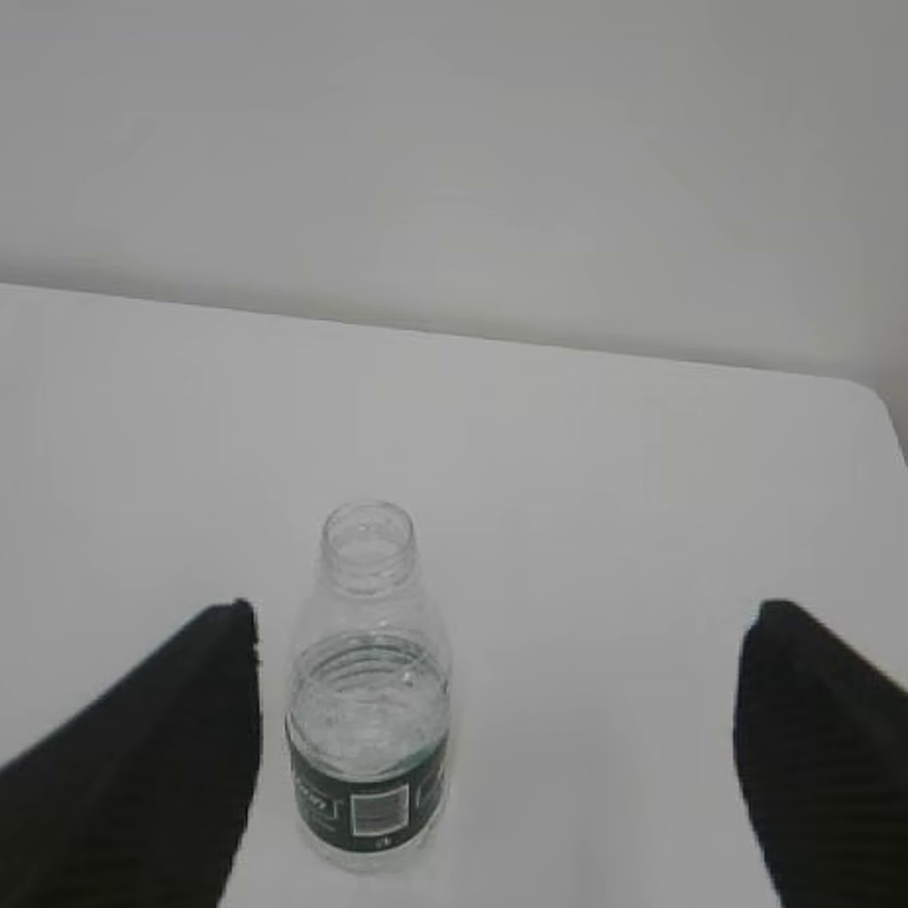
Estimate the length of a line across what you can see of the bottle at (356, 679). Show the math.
Real size ≈ 5.4 cm
Edge pixels: (291, 679), (449, 679)
Size in the image = 449 - 291 = 158 px
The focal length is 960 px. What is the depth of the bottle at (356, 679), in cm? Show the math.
Depth = focal length · real size / size in the image = 960 · 5.4 / 158 = 32.8 cm
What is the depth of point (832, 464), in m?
0.603
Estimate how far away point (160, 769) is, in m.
0.087
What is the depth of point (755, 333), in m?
0.662
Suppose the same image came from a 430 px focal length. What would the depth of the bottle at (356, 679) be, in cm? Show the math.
Depth = focal length · real size / size in the image = 430 · 5.4 / 158 = 14.7 cm
